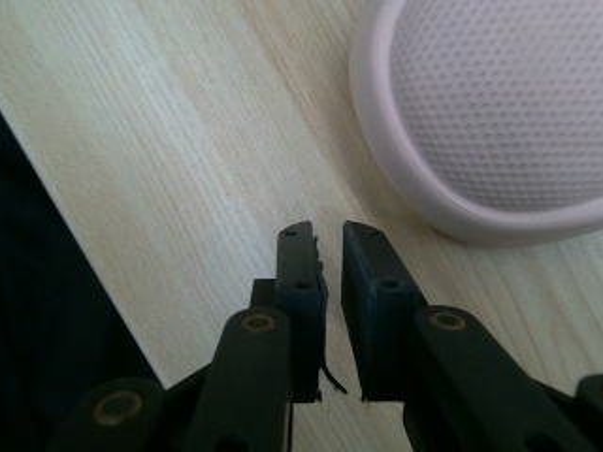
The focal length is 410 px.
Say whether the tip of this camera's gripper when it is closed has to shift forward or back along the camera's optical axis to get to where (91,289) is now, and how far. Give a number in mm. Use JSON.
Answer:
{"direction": "forward", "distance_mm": 80}

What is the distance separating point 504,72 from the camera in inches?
3.52

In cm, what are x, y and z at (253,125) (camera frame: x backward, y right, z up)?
(-12.5, -1.5, 3.1)

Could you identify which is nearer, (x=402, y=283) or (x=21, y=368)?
(x=402, y=283)

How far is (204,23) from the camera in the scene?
0.123 meters

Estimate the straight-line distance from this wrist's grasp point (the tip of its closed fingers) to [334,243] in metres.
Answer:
0.014

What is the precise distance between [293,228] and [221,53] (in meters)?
0.064

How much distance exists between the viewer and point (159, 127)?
0.127 m

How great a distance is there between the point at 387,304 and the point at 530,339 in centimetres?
7.8

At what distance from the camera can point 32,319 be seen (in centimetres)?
19.1

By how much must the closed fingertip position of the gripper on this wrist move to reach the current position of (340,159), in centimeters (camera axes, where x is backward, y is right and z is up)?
(-1.1, 0.5, 2.7)

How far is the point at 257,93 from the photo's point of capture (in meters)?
0.124

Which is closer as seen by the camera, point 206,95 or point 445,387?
point 445,387

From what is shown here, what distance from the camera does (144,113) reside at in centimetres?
12.7

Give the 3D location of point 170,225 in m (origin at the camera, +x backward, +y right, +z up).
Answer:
(-0.130, -0.042, 0.000)

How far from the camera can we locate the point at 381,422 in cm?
12.9

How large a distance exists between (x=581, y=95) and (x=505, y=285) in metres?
0.058

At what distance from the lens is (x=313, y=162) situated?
0.125 metres

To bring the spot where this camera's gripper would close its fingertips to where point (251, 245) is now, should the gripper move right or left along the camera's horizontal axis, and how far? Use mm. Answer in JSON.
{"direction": "left", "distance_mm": 22}

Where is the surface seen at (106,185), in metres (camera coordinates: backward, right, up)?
(-0.130, -0.063, 0.013)

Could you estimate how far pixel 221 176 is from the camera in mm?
127

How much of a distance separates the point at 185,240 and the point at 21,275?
0.117m

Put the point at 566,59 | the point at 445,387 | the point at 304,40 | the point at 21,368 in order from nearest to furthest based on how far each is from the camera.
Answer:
the point at 445,387
the point at 566,59
the point at 304,40
the point at 21,368

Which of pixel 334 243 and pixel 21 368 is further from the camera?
pixel 21 368

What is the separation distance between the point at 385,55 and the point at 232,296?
0.083 meters

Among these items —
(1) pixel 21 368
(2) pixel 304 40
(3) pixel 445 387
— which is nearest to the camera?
(3) pixel 445 387

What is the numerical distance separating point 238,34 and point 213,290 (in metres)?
0.080
